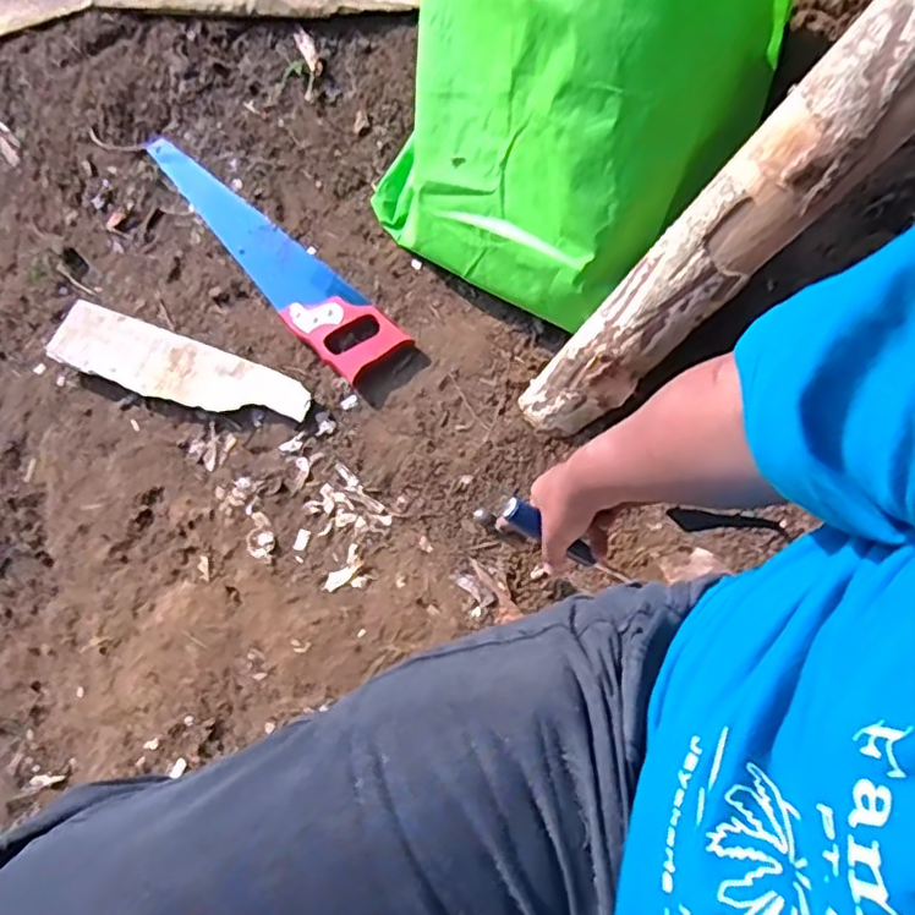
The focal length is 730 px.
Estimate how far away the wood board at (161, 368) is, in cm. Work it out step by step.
Opposite edges: (58, 328), (304, 419)
True size ≈ 31.7 cm
Size in pixels = √((304 - 58)² + (419 - 328)²) = 262 px
Depth = focal length · true size / size in pixels = 730 · 31.7 / 262 = 88.3 cm
